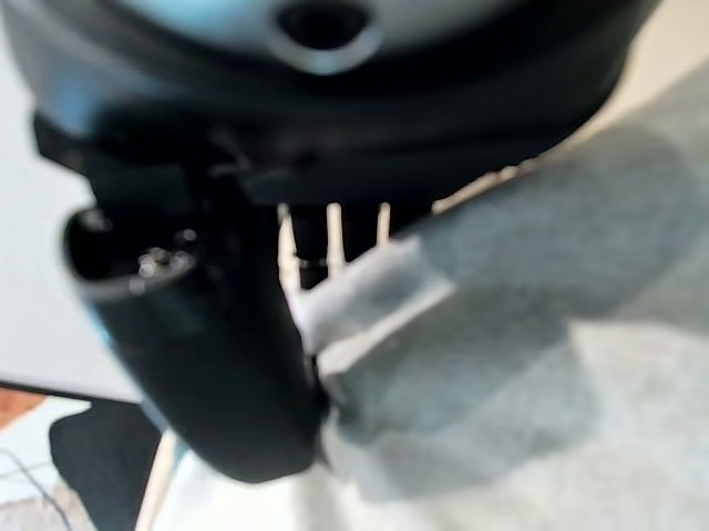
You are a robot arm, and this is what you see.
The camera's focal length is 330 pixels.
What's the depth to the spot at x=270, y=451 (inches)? The spot at x=270, y=451 is at a depth of 3.3 in.
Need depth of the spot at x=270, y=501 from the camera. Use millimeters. From where the picture was taken, the spot at x=270, y=501 is about 111 mm away.
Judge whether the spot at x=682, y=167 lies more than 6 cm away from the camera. yes
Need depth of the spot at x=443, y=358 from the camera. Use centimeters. In this image, the depth of the spot at x=443, y=358 is roughly 8.9 cm.
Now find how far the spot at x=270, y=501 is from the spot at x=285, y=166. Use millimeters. The vector from the spot at x=285, y=166 to the spot at x=270, y=501 has a length of 108 mm.
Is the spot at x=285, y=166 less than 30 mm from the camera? no
